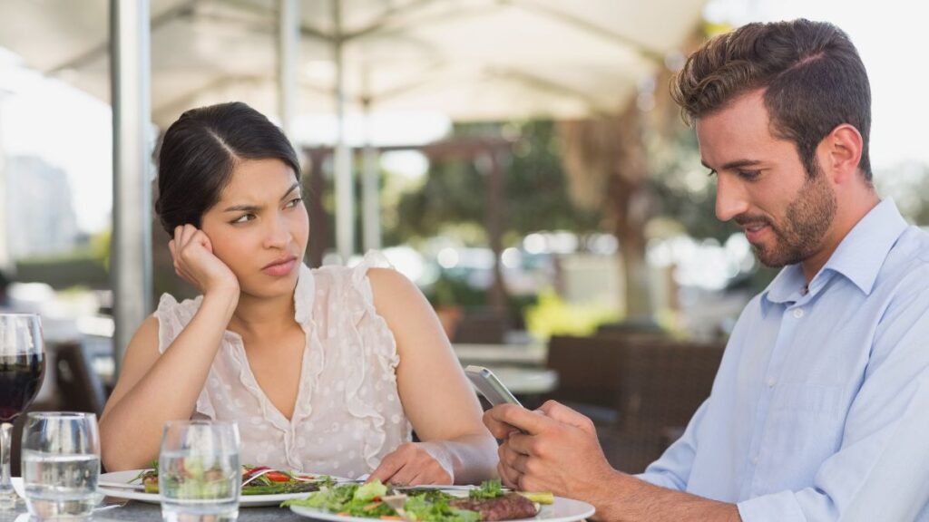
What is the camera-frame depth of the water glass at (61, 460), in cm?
191.7
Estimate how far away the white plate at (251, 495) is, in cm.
208.3
